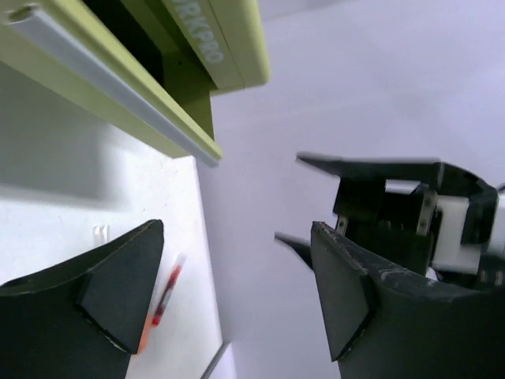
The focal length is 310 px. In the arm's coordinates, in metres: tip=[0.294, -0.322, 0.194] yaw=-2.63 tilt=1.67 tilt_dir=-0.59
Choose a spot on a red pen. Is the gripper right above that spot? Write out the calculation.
Red pen: at (167, 288)
Going straight down, the gripper lands: left of the picture
Offset right in the picture ≈ 0.207 m
Offset up in the picture ≈ 0.231 m
Picture right, in the arm's axes = (cos(yaw), sin(yaw)) = (cos(-2.63), sin(-2.63)) = (-0.872, -0.490)
Picture up, in the arm's axes = (-sin(yaw), cos(yaw)) = (0.490, -0.872)
Move = offset right × picture right + offset up × picture up = 0.207 × (-0.872, -0.490) + 0.231 × (0.490, -0.872) = (-0.067, -0.303) m
Target = tip + move = (0.294, -0.322) + (-0.067, -0.303) = (0.227, -0.625) m
Length of the move = √((-0.067)² + (-0.303)²) = 0.310 m
Lined up (within 0.02 m)? 0.310 ≥ 0.02, so no
